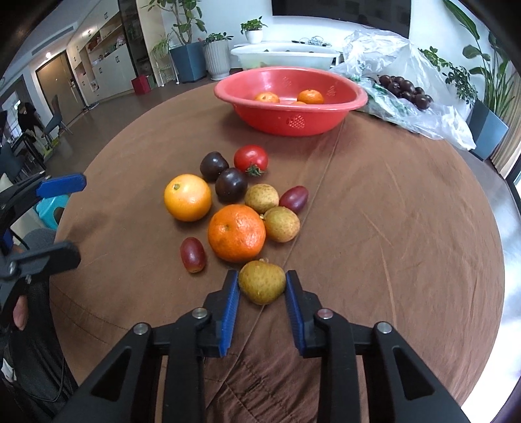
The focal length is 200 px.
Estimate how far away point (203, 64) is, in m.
1.76
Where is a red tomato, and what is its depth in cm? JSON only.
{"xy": [251, 158], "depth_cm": 16.6}
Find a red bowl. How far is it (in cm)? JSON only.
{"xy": [293, 120], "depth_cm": 17.8}
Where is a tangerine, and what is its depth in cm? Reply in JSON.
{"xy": [237, 233], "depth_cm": 11.8}
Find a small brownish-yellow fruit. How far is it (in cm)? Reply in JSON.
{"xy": [262, 282], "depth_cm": 10.6}
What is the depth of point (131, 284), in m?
0.13
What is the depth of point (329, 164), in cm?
19.0
